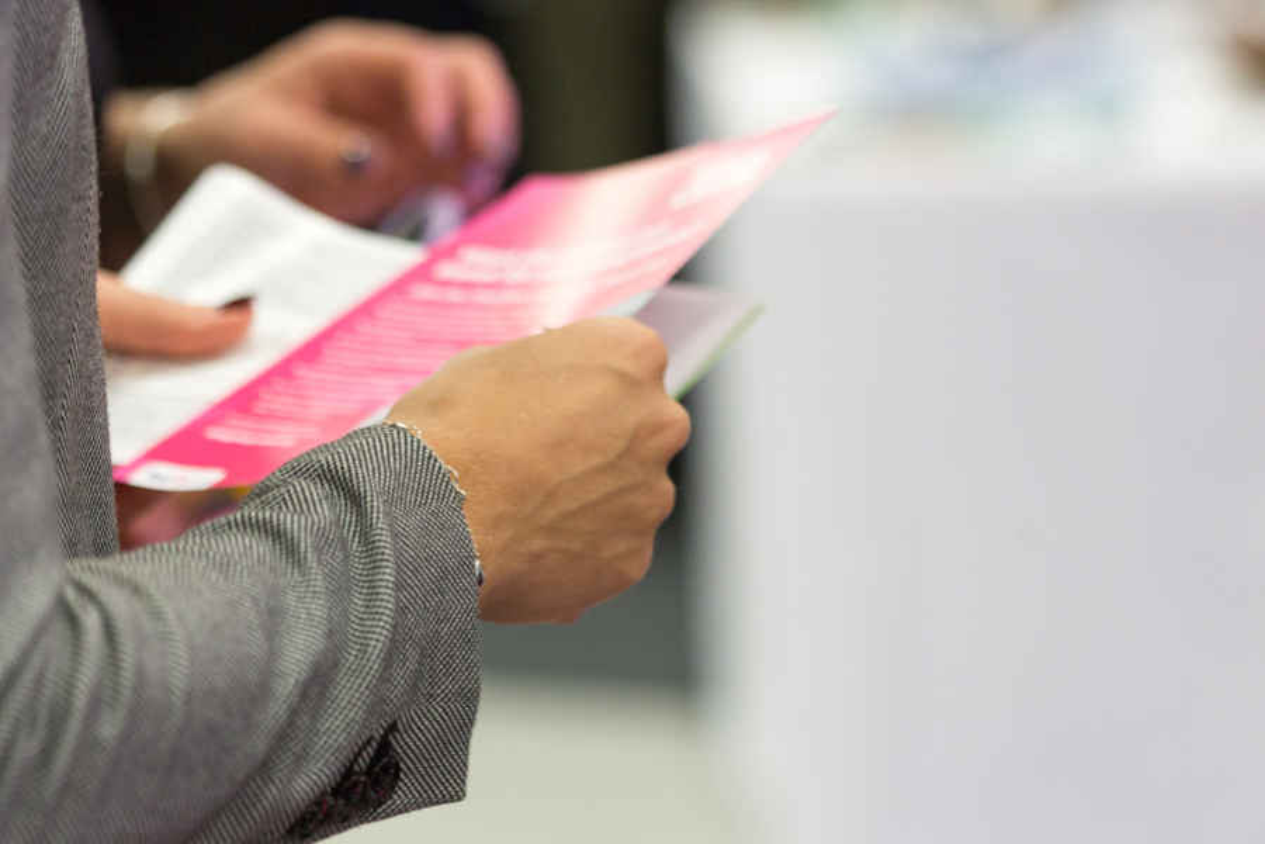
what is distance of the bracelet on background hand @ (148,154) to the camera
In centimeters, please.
101.5
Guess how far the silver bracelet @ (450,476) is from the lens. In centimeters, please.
64.5
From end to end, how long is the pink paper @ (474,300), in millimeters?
271
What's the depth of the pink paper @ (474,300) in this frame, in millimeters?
772
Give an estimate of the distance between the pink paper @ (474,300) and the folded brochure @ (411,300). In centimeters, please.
2.9
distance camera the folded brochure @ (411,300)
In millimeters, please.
788
